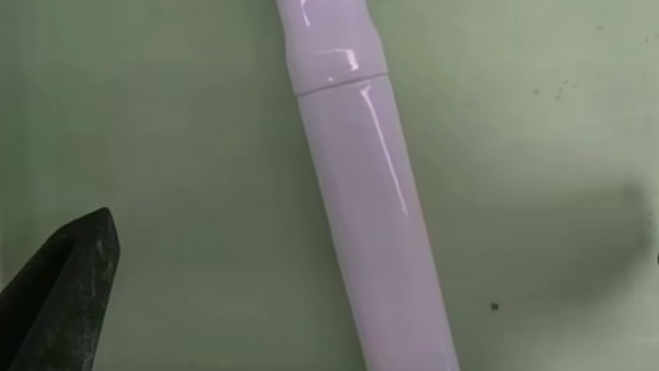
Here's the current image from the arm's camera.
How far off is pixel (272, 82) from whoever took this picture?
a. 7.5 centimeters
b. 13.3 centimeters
b.
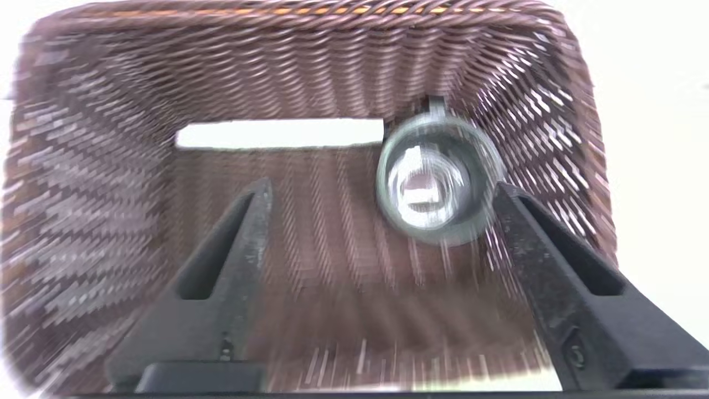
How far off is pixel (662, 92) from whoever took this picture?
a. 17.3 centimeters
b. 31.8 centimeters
b.
